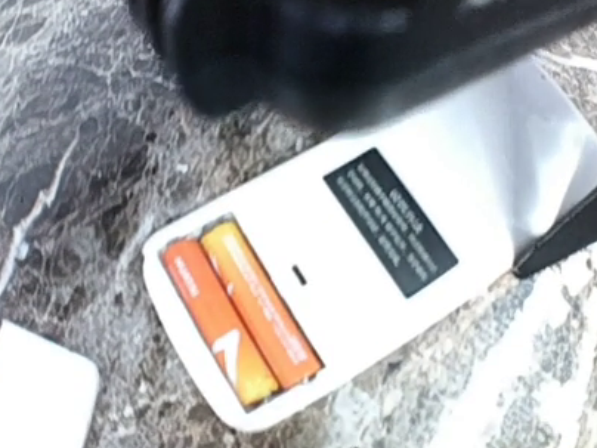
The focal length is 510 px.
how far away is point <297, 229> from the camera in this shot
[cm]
12.1 cm.
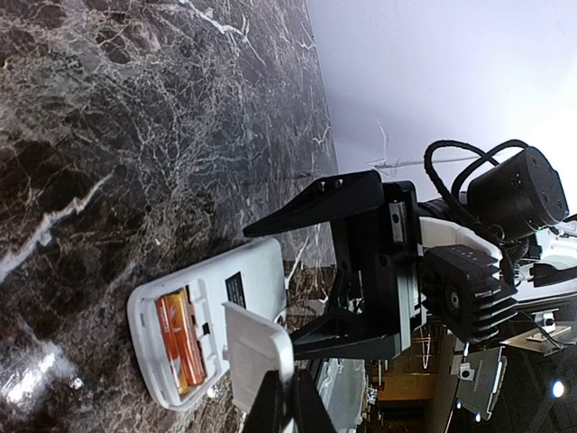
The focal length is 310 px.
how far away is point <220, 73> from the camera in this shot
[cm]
18.8 cm.
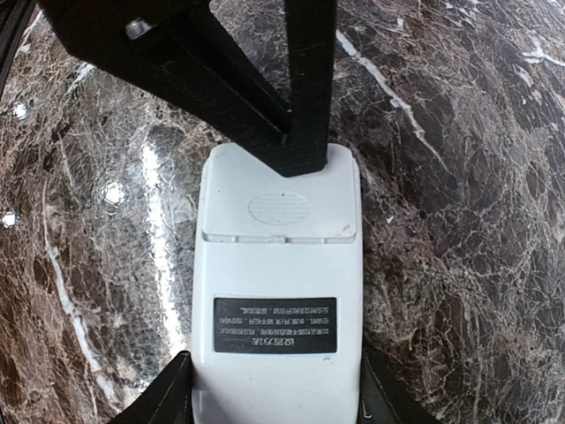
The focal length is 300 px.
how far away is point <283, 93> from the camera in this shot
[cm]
12.3 cm.
